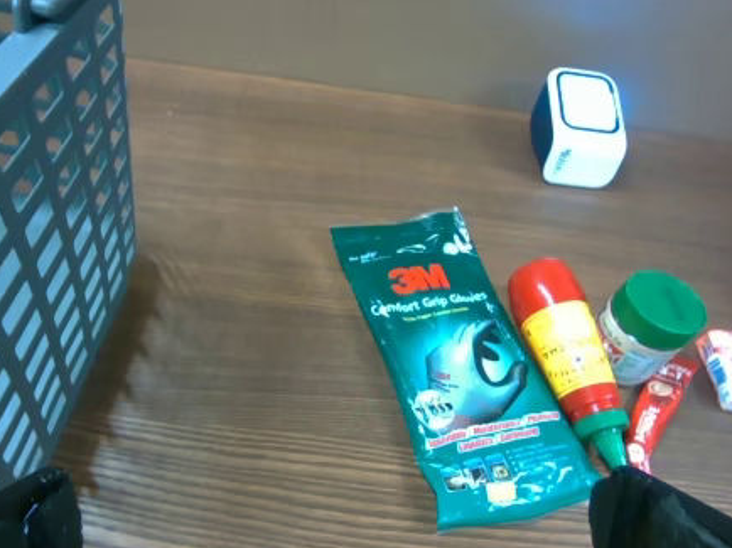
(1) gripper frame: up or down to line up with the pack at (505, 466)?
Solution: down
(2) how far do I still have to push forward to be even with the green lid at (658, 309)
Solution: 30.9cm
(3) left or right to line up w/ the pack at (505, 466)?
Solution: right
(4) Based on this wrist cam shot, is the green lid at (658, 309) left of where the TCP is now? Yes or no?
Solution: no
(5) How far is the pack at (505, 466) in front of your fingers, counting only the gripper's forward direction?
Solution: 22.8cm
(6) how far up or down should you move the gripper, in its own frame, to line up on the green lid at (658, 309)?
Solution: 12.0cm down
